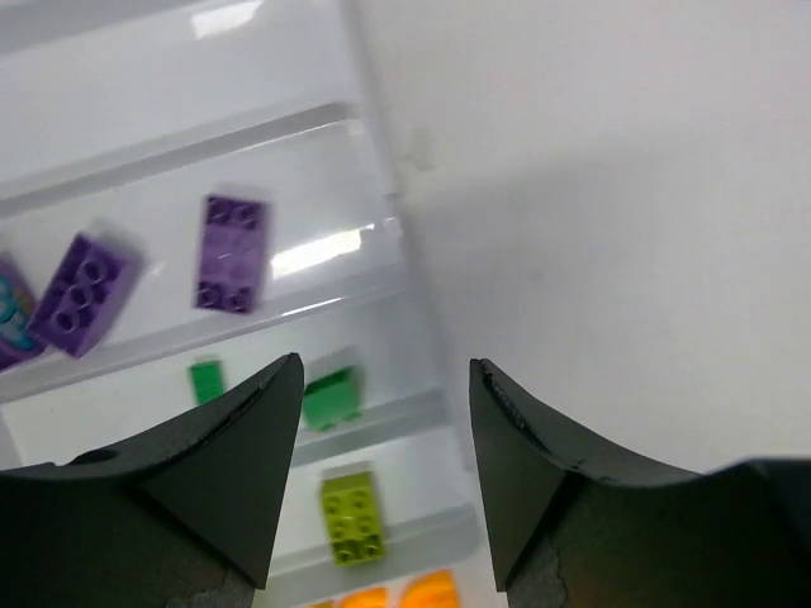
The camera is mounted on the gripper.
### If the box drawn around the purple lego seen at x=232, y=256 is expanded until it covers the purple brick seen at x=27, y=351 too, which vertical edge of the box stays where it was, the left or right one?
Right

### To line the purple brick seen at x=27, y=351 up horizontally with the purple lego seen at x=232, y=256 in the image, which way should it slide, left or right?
Right

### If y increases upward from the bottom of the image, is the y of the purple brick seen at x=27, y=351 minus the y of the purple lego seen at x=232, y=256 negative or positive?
Negative

